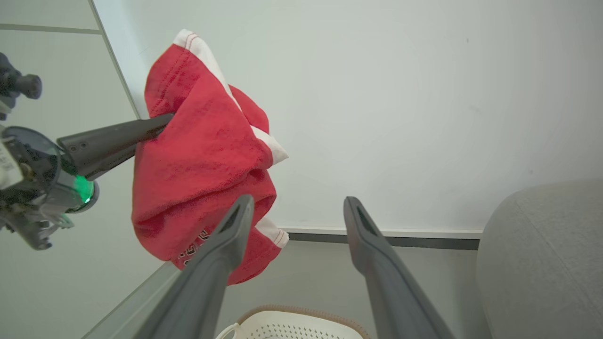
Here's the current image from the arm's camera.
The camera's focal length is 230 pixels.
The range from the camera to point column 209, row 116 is 177 mm.
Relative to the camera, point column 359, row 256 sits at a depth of 84 mm.
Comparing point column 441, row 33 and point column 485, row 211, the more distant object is point column 485, row 211.
